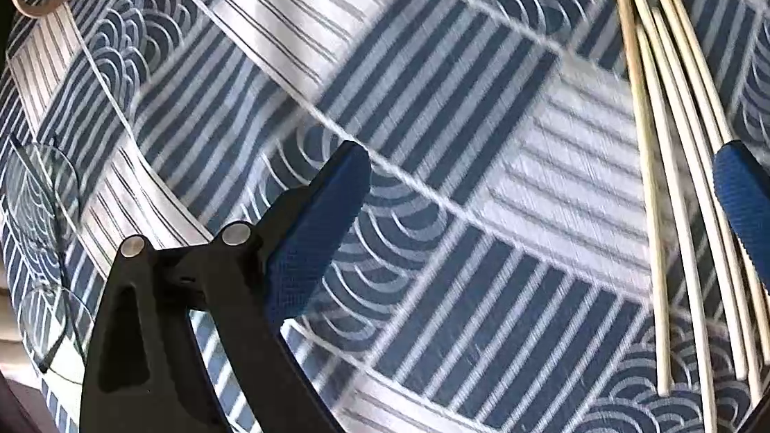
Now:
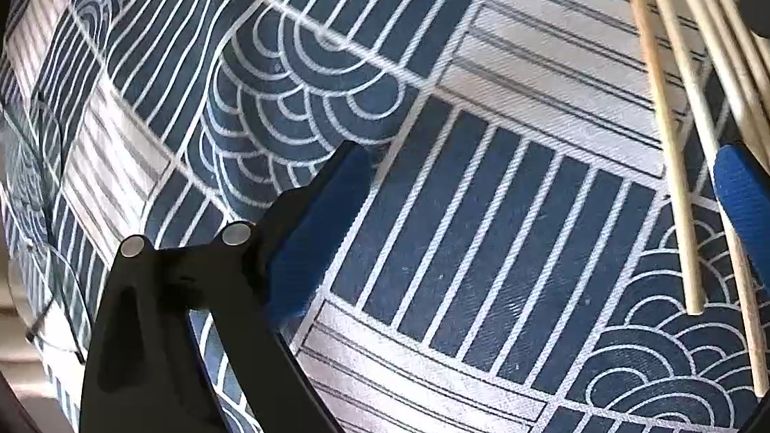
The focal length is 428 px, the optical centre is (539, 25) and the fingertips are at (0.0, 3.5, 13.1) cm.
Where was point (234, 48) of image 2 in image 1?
[279, 153]
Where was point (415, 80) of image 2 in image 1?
[455, 208]
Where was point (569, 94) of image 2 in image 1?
[582, 229]
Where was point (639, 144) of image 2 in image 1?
[633, 270]
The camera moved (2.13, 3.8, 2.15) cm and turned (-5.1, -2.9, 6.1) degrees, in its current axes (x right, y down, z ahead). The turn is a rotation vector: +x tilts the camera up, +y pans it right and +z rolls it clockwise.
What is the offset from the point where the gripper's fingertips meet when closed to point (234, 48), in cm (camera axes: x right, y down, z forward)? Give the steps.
Same point in image 1: (279, 153)
Lens distortion: too large to triangulate
Estimated depth ≈ 12.5 cm
Right of the camera ≈ -10.9 cm
Down from the camera ≈ 0.8 cm
Offset = (right, down, depth) - fingertips = (-10.9, 0.8, 12.5) - (0.0, 3.5, 13.1) = (-10.9, -2.7, -0.6) cm
Would closing now pinch that exact spot? no
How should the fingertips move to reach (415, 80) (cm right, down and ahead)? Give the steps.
Same point in image 1: (455, 208)
Lens distortion: too large to triangulate
Estimated depth ≈ 12.5 cm
Right of the camera = (x - centre x) * depth / focal length = (415 - 539) * 12.5 / 428 = -3.6 cm
Down from the camera = (y - centre y) * depth / focal length = (80 - 25) * 12.5 / 428 = 1.6 cm
Offset = (right, down, depth) - fingertips = (-3.6, 1.6, 12.5) - (0.0, 3.5, 13.1) = (-3.6, -1.9, -0.6) cm
Would closing now pinch that exact spot? no
